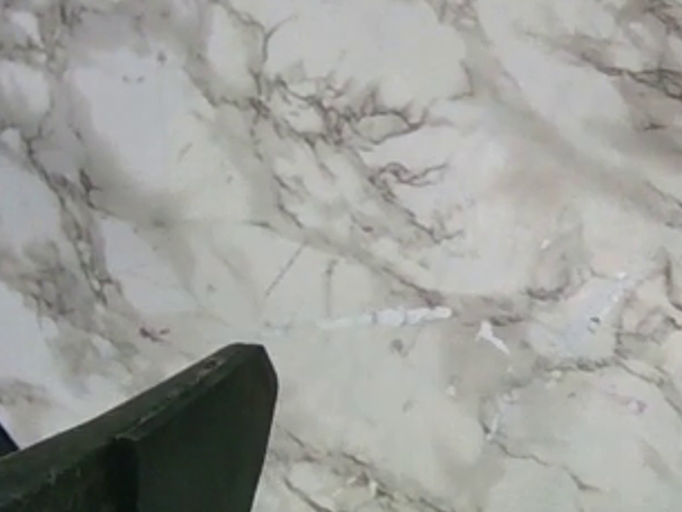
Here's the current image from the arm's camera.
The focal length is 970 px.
| the surface at [531, 25] camera range (cm) | 42.9 |
| lens-to-surface at [510, 90] distance (cm) | 42.4 |
| closest between the surface at [108, 307] and the surface at [580, 399] | surface at [580, 399] |
| the surface at [5, 430]/the surface at [481, 412] farther from lens | surface at [5, 430] |
